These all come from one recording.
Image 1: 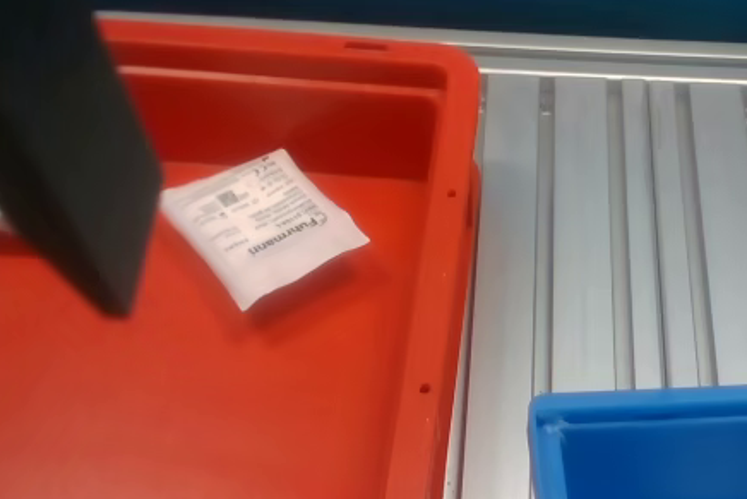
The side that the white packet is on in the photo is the left.
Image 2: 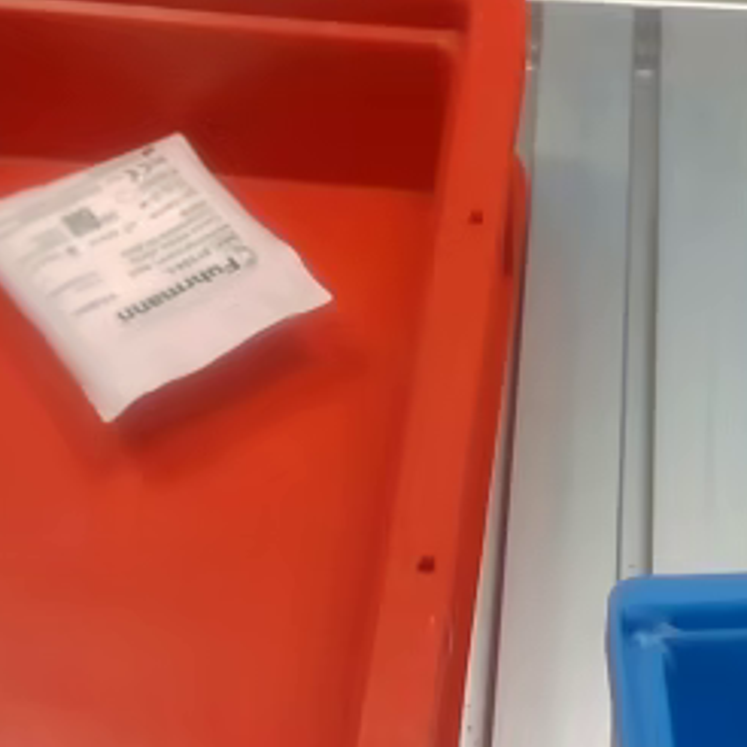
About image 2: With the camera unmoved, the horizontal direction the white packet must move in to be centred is right.
